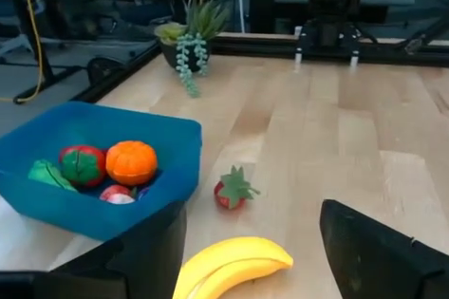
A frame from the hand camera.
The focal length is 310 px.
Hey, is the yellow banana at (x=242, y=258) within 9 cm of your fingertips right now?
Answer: No.
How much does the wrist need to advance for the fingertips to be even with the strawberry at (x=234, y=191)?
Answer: It's 6.4 in.
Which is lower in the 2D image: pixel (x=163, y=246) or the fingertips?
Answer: Pixel (x=163, y=246) is lower in the 2D image.
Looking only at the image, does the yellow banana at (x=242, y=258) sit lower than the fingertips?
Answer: Yes.
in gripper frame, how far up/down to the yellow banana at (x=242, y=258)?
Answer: Move 3.2 in down.
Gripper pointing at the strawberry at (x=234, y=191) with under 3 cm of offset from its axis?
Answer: No.
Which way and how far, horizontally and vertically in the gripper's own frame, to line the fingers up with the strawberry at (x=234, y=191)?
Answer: The gripper should go 0.2 in left and 2.6 in down.
